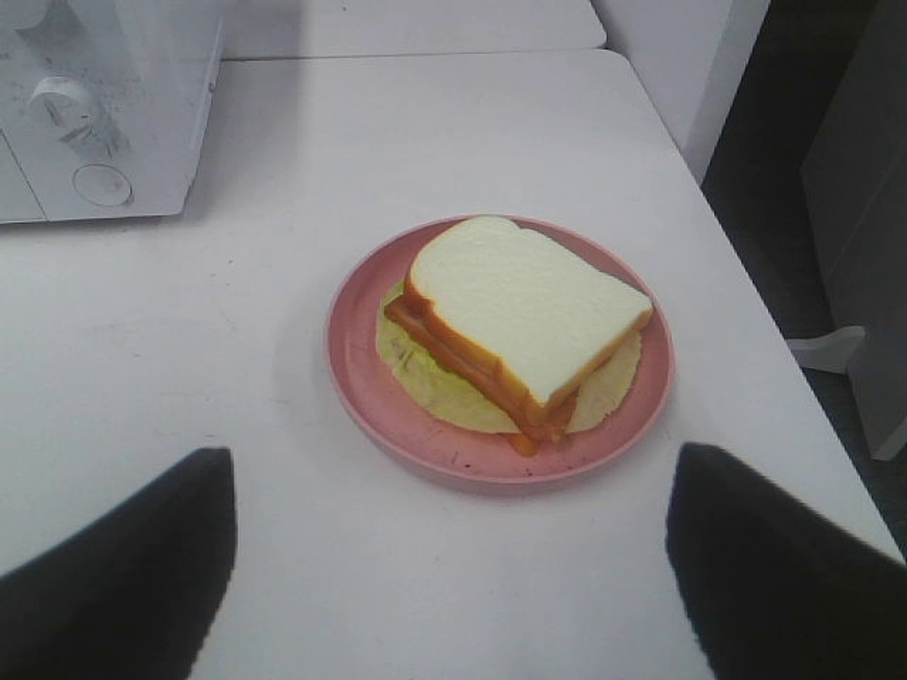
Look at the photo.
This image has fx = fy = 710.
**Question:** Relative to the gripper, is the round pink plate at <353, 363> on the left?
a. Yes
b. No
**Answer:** a

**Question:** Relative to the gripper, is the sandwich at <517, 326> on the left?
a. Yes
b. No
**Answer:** b

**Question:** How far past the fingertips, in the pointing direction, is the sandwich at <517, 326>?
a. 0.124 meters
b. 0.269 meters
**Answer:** b

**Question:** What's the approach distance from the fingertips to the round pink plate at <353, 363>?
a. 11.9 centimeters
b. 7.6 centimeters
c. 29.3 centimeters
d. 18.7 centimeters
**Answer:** c

